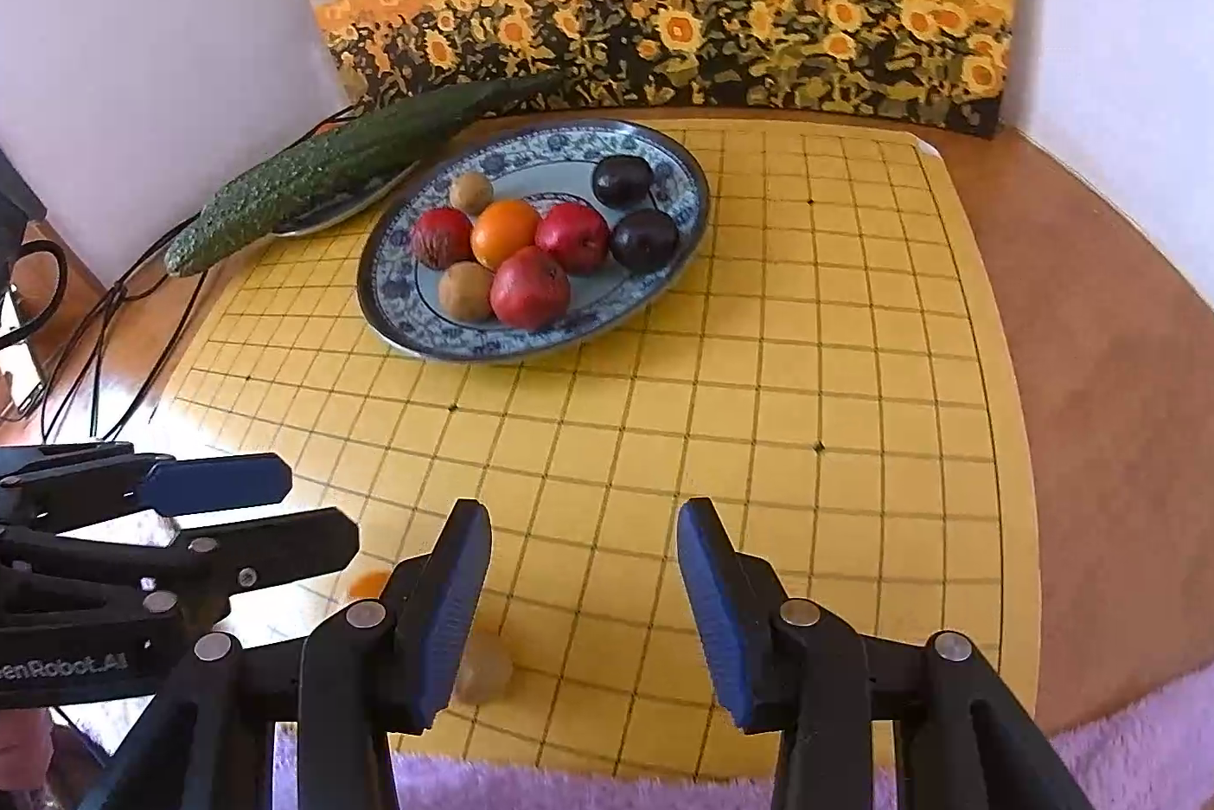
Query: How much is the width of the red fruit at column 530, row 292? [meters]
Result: 0.032 m.
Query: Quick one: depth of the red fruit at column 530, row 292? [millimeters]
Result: 200 mm.
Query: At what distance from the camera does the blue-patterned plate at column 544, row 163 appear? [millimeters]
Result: 290 mm.
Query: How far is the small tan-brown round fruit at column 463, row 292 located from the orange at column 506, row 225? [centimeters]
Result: 3.6 cm.
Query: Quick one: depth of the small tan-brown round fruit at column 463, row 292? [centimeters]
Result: 21.4 cm.
